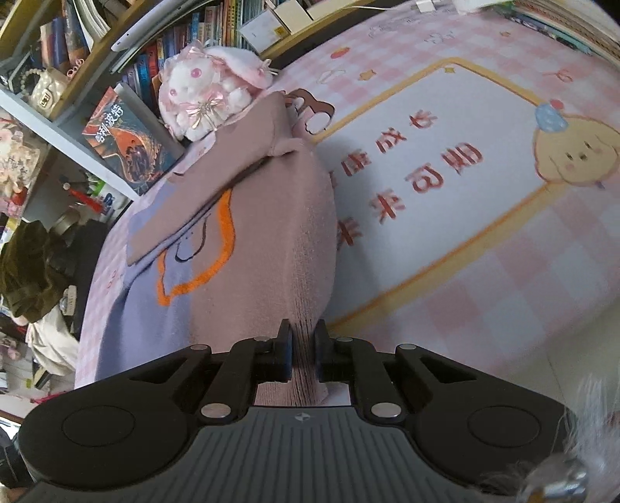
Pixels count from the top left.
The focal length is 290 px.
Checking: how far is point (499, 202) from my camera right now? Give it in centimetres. 15
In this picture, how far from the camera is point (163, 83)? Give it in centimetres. 43
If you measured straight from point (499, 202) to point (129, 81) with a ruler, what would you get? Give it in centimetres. 72
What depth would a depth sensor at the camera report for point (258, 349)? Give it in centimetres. 9
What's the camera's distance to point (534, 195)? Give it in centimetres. 14
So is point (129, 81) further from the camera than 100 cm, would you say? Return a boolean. False
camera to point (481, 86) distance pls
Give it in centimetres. 19
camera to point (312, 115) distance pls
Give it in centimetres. 32
